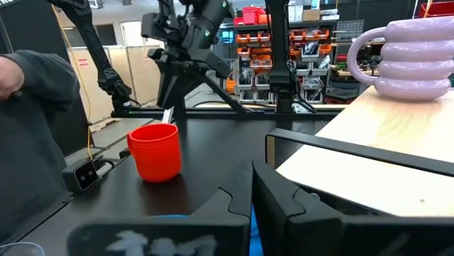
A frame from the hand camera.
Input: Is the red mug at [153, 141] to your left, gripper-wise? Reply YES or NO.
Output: YES
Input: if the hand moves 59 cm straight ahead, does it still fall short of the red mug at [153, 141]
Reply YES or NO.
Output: NO
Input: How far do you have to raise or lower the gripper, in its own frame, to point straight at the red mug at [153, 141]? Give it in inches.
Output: For the arm to point straight at the red mug at [153, 141], its up/down shift in the gripper frame is 4.0 in down.
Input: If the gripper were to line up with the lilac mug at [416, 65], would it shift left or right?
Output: Right!
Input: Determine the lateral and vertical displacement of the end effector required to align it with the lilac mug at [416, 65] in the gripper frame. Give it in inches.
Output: Move 9.4 in to the right and 1.1 in up.
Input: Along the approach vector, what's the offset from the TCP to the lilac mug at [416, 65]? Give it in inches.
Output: I'd say 8.5 in.
